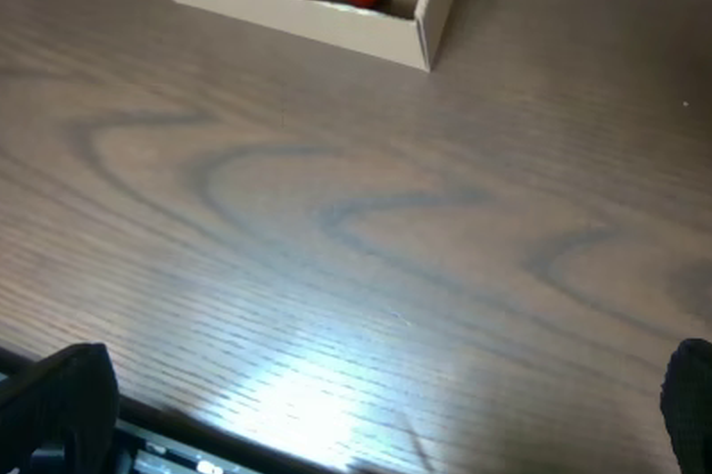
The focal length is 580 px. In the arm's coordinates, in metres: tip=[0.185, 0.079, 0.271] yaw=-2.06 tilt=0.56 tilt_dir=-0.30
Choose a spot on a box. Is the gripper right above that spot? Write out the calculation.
Box: pixel (397, 34)
Going straight down, the gripper lands at: (439, 283)
Gap right in the picture ≈ -0.020 m
Gap up in the picture ≈ 0.138 m
Picture right, in the arm's axes = (cos(yaw), sin(yaw)) = (cos(-2.06), sin(-2.06)) = (-0.470, -0.883)
Picture up, in the arm's axes = (-sin(yaw), cos(yaw)) = (0.883, -0.470)
Move = gap right * picture right + gap up * picture up = -0.020 * (-0.470, -0.883) + 0.138 * (0.883, -0.470) = (0.131, -0.047) m
Target = tip + move = (0.185, 0.079) + (0.131, -0.047) = (0.316, 0.032) m
Distance to move = sqrt(0.131^2 + (-0.047)^2) = 0.139 m
Lined up (within 0.02 m)? 0.139 >= 0.02, so no
